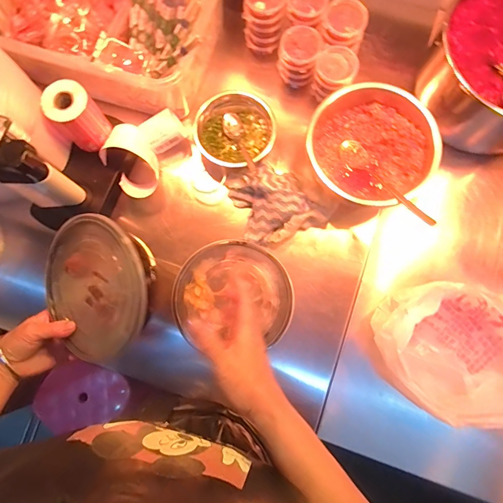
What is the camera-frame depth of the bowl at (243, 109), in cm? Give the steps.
Edges: (193, 129), (276, 129)
Real size across the view: about 13.9 cm
Size in the image = 276 - 193 = 83 px
Focal length: about 350 px
Distance from the camera = focal length * real size / size in the image = 350 * 13.9 / 83 = 58.6 cm
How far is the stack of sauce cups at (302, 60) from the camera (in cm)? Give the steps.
Edges: (307, 26), (287, 86)
Real size across the view: about 10.7 cm
Size in the image = sqrt((307 - 287)^2 + (86 - 26)^2) = 63 px
Distance from the camera = focal length * real size / size in the image = 350 * 10.7 / 63 = 59.4 cm
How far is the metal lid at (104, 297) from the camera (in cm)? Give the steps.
Edges: (97, 213), (97, 362)
Real size across the view: about 17.7 cm
Size in the image = 362 - 213 = 149 px
Distance from the camera = focal length * real size / size in the image = 350 * 17.7 / 149 = 41.6 cm
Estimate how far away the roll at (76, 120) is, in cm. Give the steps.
Edges: (47, 86), (103, 144)
Real size across the view: about 12.3 cm
Size in the image = sqrt((103 - 47)^2 + (144 - 86)^2) = 81 px
Distance from the camera = focal length * real size / size in the image = 350 * 12.3 / 81 = 53.1 cm
